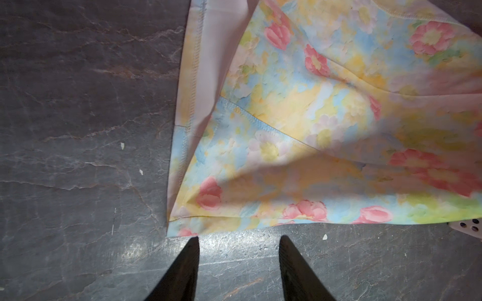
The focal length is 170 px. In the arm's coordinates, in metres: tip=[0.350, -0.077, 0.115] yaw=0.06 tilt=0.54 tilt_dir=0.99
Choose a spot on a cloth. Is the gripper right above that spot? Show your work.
Cloth: at (340, 135)
Spot straight below the gripper: (210, 195)
Offset right in the picture ≈ 0.154 m
Offset up in the picture ≈ 0.061 m
Picture right, in the arm's axes = (cos(yaw), sin(yaw)) = (cos(0.06), sin(0.06)) = (0.998, 0.060)
Picture up, in the arm's axes = (-sin(yaw), cos(yaw)) = (-0.060, 0.998)
Move = offset right · picture right + offset up · picture up = 0.154 · (0.998, 0.060) + 0.061 · (-0.060, 0.998) = (0.150, 0.070) m
Goal = tip + move = (0.350, -0.077) + (0.150, 0.070) = (0.500, -0.007) m
Length of the move = √(0.150² + 0.070²) = 0.166 m
Lined up (within 0.02 m)? 0.166 ≥ 0.02, so no
